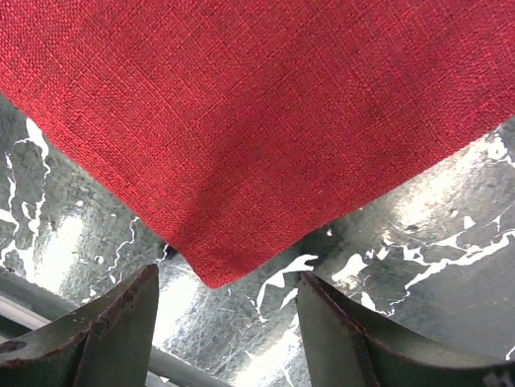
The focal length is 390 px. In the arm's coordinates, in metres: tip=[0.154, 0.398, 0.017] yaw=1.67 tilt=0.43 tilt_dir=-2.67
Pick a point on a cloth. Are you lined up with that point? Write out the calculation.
Cloth: pixel (247, 116)
Where the gripper would land: (224, 276)
Error right in the image ≈ 0.009 m
Error up in the image ≈ 0.062 m
Image right, in the arm's axes = (cos(yaw), sin(yaw)) = (cos(1.67), sin(1.67)) = (-0.099, 0.995)
Image up, in the arm's axes = (-sin(yaw), cos(yaw)) = (-0.995, -0.099)
Move = error right * image right + error up * image up = 0.009 * (-0.099, 0.995) + 0.062 * (-0.995, -0.099) = (-0.063, 0.003) m
Goal = tip + move = (0.154, 0.398) + (-0.063, 0.003) = (0.091, 0.401) m
Length of the move = sqrt((-0.063)^2 + 0.003^2) = 0.063 m
Lined up (within 0.02 m)? 0.063 >= 0.02, so no
